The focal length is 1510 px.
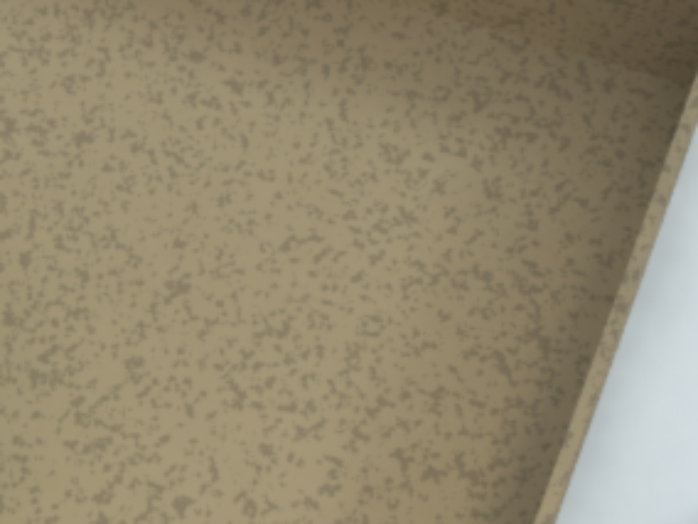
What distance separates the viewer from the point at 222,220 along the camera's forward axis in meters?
0.63

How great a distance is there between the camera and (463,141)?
64.7cm

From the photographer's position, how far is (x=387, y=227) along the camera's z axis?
0.63 metres

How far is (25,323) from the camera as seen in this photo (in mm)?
616
